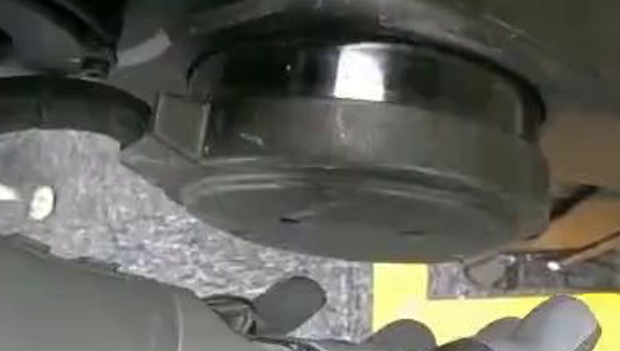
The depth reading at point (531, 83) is 20.8 cm.
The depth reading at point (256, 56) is 20.0 cm.
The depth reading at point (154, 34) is 21.2 cm.
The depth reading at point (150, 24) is 20.8 cm.
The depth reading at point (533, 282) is 70.8 cm.
